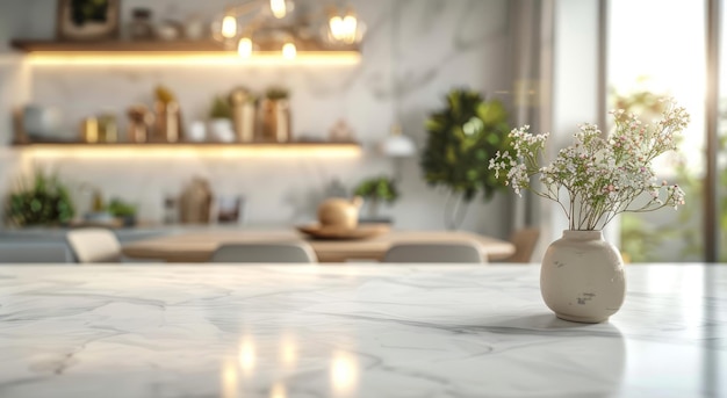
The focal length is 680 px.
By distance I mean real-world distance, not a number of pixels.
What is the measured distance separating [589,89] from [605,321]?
12.7ft

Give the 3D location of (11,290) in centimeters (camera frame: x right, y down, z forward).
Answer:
(-62, 16, 120)

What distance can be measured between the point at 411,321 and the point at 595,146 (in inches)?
13.0

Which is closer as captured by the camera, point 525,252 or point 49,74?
point 525,252

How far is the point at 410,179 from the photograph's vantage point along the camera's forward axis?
16.7 ft

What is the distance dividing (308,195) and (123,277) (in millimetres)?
3676

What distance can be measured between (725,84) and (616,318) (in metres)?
3.00

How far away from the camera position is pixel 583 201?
3.01 ft

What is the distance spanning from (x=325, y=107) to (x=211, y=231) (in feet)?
5.84

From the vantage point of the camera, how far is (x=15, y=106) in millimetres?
4801

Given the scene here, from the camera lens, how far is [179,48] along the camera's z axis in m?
4.75

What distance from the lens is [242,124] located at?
481 centimetres

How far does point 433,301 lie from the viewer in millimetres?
1073

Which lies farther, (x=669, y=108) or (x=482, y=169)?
(x=482, y=169)

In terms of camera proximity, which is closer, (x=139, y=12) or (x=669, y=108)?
(x=669, y=108)

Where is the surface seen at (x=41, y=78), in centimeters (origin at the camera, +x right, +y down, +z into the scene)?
(-236, -89, 499)

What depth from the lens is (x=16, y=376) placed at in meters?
0.64

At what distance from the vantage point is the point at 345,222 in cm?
272

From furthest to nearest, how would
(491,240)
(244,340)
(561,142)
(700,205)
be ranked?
(561,142) > (700,205) > (491,240) > (244,340)

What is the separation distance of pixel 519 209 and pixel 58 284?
12.5 feet

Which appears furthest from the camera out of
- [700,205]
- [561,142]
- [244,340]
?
[561,142]

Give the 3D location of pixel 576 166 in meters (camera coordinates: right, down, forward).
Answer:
(0.28, -0.04, 0.88)

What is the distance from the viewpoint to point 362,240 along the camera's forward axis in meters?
2.66
